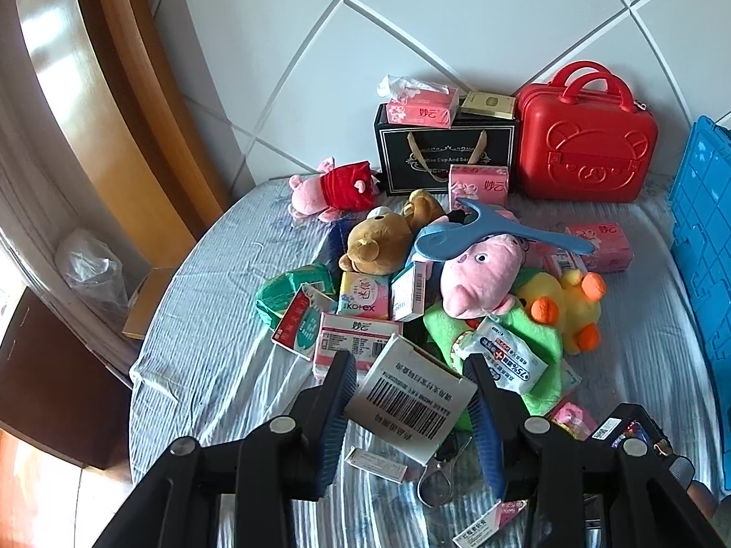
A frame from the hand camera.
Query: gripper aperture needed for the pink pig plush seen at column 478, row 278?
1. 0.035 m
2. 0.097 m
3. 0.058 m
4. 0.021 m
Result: 2
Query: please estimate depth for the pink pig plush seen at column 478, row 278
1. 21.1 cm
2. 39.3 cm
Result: 2
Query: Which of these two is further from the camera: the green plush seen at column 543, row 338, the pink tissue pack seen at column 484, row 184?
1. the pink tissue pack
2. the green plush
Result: 1
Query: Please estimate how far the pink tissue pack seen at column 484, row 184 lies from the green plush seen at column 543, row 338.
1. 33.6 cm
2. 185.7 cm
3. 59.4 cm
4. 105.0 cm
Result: 1
